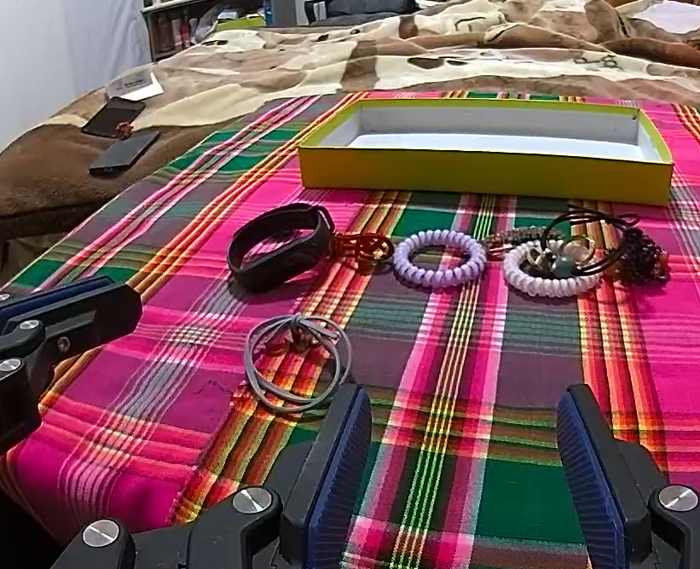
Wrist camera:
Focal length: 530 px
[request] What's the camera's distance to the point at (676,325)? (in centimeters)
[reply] Seen from the camera, the point at (676,325) lies at a depth of 22.1 cm.
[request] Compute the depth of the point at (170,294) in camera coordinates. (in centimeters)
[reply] From the lens, the point at (170,294) is about 30.9 cm away.
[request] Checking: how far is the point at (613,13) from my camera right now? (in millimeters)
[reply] The camera sees the point at (613,13) at a depth of 1280 mm.
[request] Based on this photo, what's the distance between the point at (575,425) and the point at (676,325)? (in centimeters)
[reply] The straight-line distance between the point at (575,425) and the point at (676,325) is 16.9 cm.
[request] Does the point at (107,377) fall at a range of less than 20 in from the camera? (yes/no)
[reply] Yes.
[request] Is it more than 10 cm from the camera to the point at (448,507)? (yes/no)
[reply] Yes.
